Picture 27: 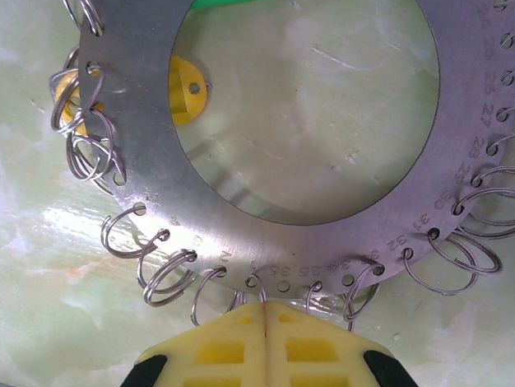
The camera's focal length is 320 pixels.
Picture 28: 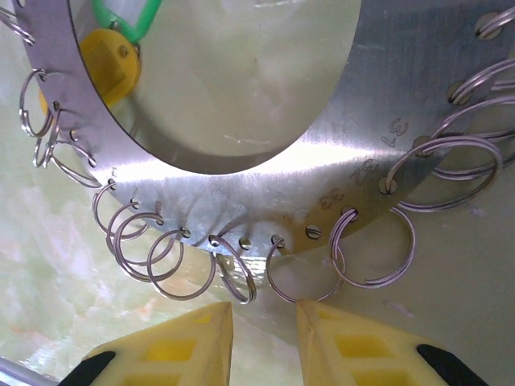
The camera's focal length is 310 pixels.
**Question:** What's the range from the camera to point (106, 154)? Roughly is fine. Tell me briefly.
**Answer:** Approximately 0.11 m.

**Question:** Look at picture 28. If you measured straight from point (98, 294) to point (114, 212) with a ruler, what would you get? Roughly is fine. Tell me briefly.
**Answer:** Close to 0.04 m.

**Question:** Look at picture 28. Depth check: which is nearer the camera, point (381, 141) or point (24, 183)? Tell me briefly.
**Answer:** Point (381, 141) is closest.

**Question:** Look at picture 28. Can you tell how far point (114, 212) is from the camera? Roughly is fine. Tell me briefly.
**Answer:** 0.13 m or so.

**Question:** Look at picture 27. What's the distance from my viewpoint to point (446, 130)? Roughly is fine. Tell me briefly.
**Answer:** Its depth is about 0.11 m.

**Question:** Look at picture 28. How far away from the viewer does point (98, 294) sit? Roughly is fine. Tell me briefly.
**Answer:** Its depth is about 0.14 m.

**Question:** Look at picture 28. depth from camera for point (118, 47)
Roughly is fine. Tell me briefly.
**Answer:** Somewhere near 0.11 m.

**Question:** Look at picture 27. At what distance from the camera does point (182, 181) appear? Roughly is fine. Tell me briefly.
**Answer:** The camera is 0.11 m from point (182, 181).

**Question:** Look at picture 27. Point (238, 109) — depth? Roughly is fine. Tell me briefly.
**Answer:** Maybe 0.11 m.

